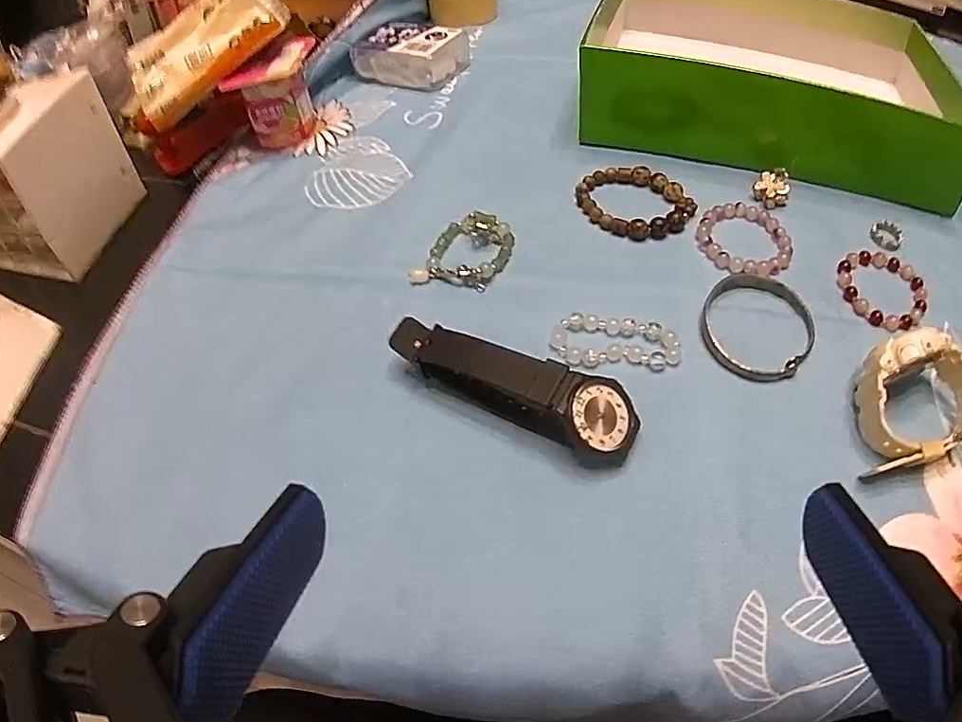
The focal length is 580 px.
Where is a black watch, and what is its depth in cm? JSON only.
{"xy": [579, 410], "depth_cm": 22.1}
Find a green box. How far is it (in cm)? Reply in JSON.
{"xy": [738, 112], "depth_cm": 32.6}
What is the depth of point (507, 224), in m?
0.32
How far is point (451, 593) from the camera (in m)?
0.20
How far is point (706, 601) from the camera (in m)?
0.20
